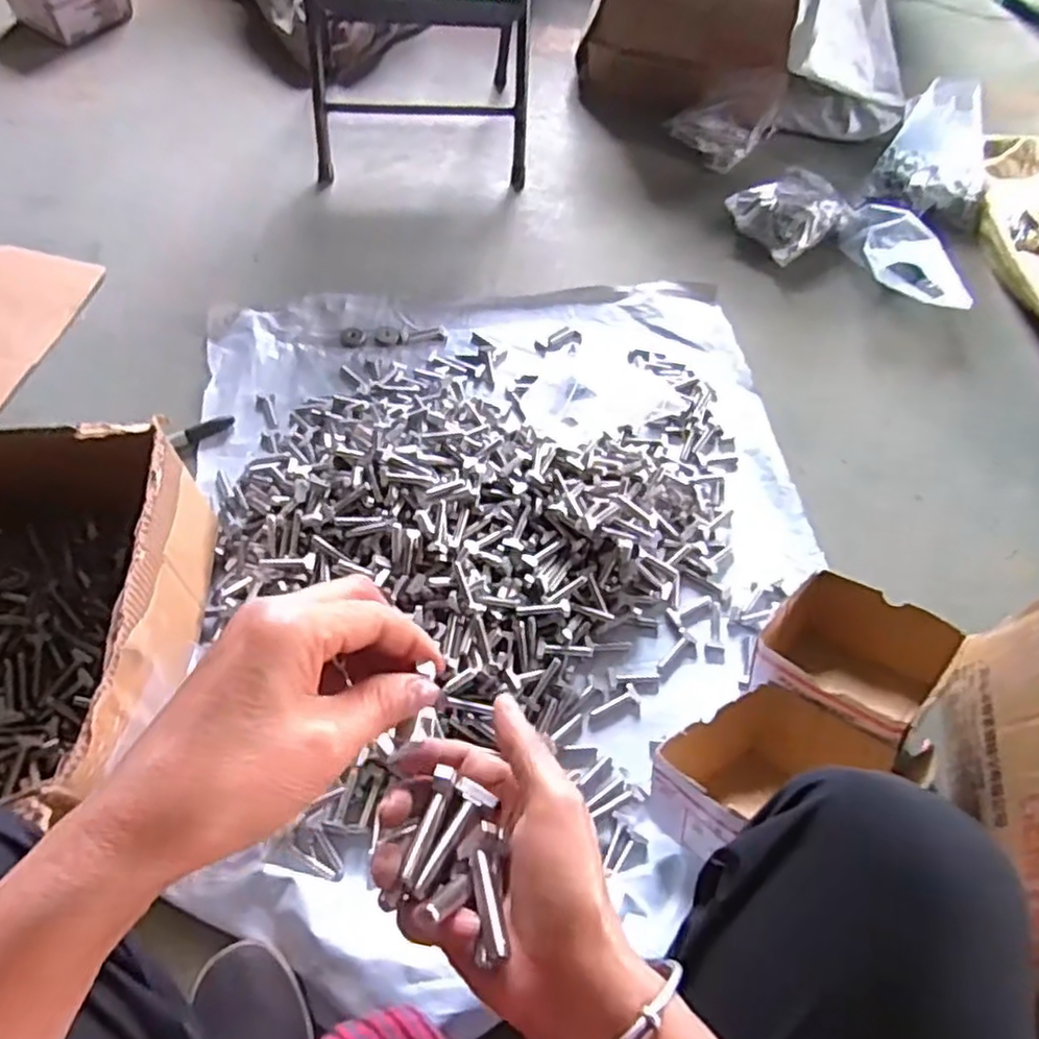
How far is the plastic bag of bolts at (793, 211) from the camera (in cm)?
111.3
